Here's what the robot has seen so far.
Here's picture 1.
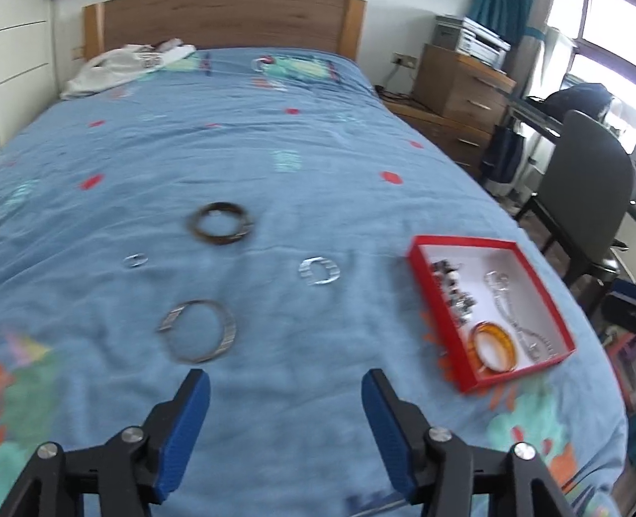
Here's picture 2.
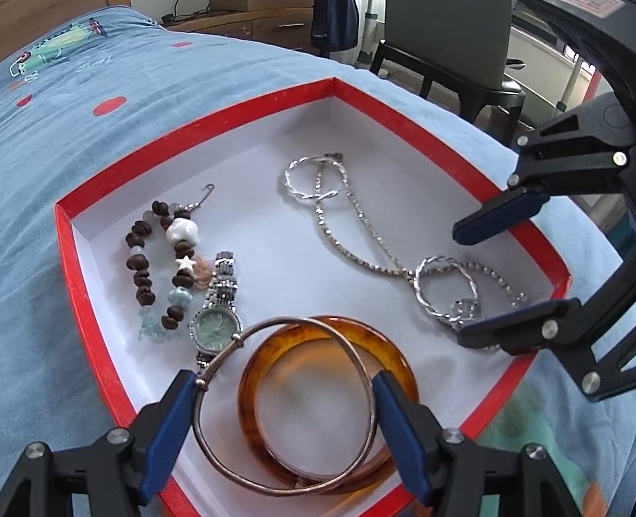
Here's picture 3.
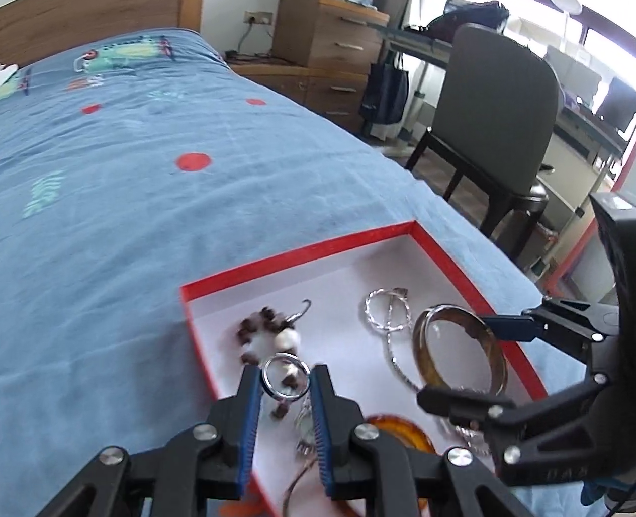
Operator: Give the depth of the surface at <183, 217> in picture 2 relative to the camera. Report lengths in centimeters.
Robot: 15.9 cm
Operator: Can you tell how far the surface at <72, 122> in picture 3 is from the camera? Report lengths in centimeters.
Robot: 40.8 cm
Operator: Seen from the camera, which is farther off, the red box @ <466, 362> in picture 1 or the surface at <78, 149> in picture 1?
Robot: The surface at <78, 149> in picture 1
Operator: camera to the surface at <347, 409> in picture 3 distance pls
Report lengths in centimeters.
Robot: 8.8 cm
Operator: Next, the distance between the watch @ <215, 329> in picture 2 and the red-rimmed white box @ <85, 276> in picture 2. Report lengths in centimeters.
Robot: 7.3 cm
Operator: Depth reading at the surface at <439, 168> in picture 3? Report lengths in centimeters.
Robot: 183.0 cm
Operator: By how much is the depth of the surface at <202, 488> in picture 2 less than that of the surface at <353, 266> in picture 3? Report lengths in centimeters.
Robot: 17.6 cm
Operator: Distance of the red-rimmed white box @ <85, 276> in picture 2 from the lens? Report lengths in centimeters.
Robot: 11.9 cm
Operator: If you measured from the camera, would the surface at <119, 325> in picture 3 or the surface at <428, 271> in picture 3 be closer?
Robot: The surface at <119, 325> in picture 3
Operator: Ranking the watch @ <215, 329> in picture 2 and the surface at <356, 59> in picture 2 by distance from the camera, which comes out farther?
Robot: The surface at <356, 59> in picture 2
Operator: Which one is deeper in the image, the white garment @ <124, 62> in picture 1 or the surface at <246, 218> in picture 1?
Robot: The white garment @ <124, 62> in picture 1
